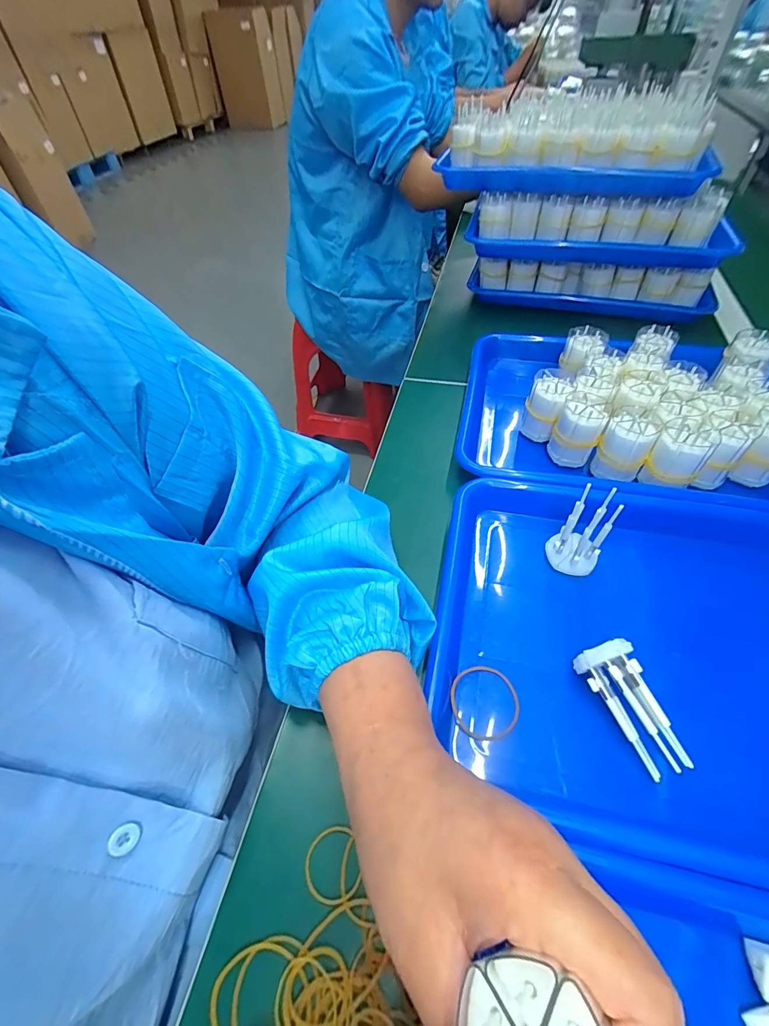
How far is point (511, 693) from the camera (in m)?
0.28
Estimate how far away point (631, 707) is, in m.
0.25
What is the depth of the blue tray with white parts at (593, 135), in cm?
54.0
